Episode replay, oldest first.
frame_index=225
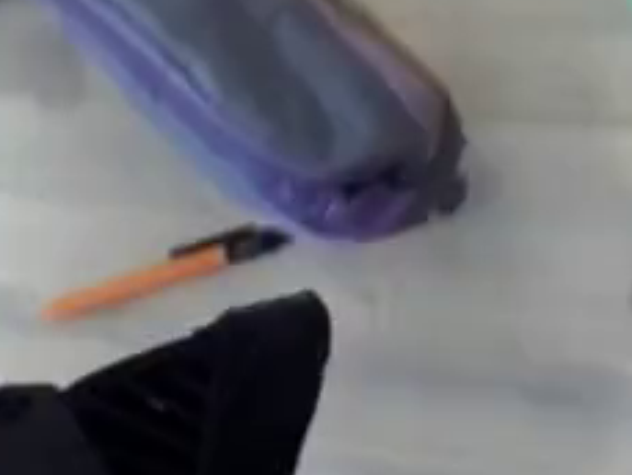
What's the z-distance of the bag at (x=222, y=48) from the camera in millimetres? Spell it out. Three hundred sixty-seven millimetres
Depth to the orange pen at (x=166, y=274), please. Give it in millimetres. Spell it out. Four hundred seventy-three millimetres
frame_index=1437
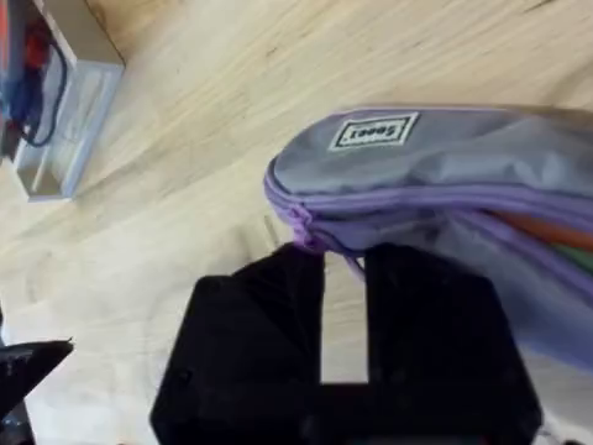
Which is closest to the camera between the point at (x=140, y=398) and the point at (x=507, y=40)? The point at (x=507, y=40)
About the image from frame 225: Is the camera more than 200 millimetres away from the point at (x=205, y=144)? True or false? True
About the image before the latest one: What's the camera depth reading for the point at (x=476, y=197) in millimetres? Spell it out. Three hundred ninety-five millimetres
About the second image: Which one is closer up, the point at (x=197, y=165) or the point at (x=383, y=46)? The point at (x=383, y=46)
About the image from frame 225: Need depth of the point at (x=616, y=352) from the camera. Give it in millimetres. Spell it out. Three hundred seventy-one millimetres
